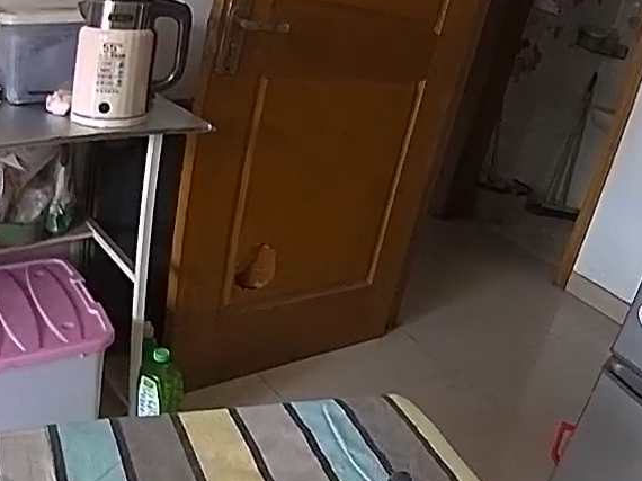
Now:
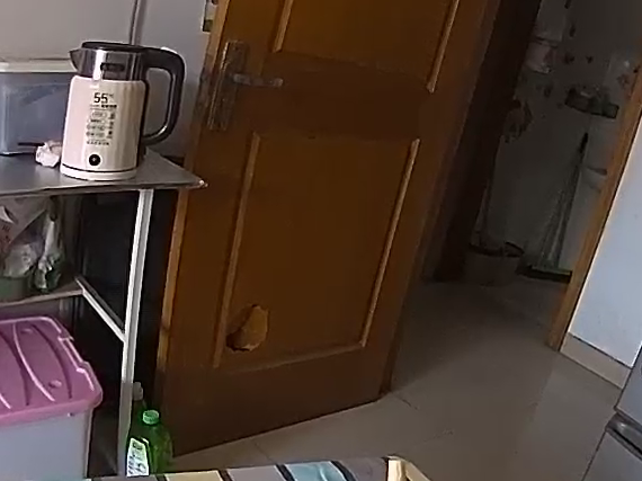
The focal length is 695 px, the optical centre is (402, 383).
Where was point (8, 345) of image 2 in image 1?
[21, 288]
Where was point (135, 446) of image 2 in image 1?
[146, 383]
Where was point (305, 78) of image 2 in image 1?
[312, 23]
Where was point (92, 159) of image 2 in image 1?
[102, 107]
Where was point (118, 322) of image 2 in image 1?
[129, 263]
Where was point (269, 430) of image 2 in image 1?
[277, 366]
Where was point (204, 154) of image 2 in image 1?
[212, 98]
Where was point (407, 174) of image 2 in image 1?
[413, 115]
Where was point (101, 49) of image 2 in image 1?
out of view
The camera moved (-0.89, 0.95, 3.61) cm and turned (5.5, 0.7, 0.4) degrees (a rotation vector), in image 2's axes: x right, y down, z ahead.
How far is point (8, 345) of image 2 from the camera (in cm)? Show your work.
Same point in image 1: (21, 288)
Lens distortion: too large to triangulate
Depth by eye ≈ 128.7 cm
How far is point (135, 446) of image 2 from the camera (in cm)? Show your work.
Same point in image 1: (146, 383)
Lens distortion: too large to triangulate
Depth by eye ≈ 139.0 cm
